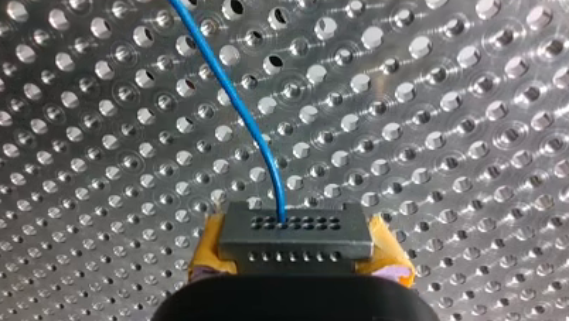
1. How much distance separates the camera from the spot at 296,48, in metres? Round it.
0.19 metres from the camera.
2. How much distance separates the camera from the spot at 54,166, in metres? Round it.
0.24 metres from the camera.
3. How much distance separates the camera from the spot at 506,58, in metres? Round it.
0.18 metres from the camera.
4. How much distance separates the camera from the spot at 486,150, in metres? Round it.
0.20 metres from the camera.
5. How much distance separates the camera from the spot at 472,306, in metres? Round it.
0.25 metres from the camera.
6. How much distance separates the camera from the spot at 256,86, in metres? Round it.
0.20 metres from the camera.
